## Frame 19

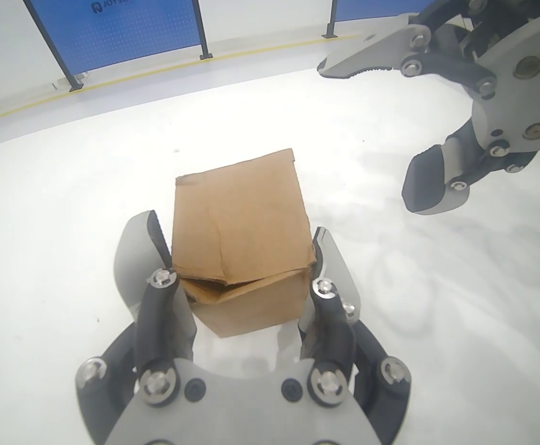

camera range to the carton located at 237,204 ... 13 centimeters.
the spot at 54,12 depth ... 183 centimeters.
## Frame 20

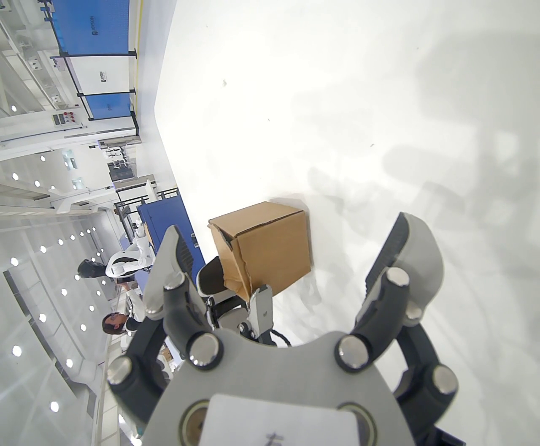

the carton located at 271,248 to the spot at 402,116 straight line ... 15 centimeters.
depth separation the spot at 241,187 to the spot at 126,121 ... 438 centimeters.
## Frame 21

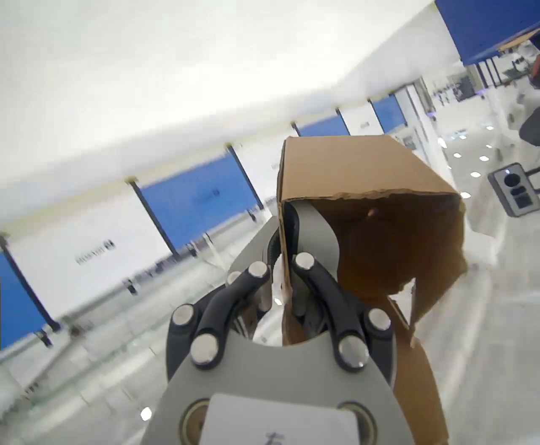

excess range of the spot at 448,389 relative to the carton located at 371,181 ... 266 centimeters.
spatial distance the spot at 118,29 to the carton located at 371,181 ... 32 centimeters.
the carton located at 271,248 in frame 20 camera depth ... 20 centimeters.
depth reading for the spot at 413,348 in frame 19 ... 16 centimeters.
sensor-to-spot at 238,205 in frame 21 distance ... 340 centimeters.
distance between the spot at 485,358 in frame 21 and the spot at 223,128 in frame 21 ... 516 centimeters.
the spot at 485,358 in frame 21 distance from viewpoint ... 284 centimeters.
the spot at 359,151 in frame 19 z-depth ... 30 centimeters.
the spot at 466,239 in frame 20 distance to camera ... 12 centimeters.
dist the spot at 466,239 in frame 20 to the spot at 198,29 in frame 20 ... 40 centimeters.
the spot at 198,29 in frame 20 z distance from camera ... 28 centimeters.
